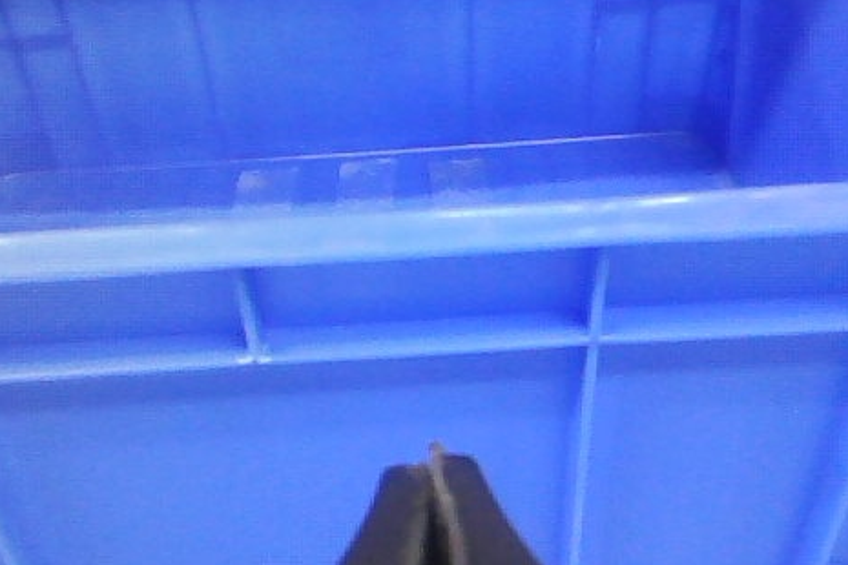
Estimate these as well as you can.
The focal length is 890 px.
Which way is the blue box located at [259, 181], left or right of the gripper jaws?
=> left
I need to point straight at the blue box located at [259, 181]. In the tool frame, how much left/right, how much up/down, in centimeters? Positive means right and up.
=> (-8, -4)
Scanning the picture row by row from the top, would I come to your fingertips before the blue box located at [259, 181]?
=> no
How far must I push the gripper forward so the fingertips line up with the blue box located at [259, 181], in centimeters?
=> 36
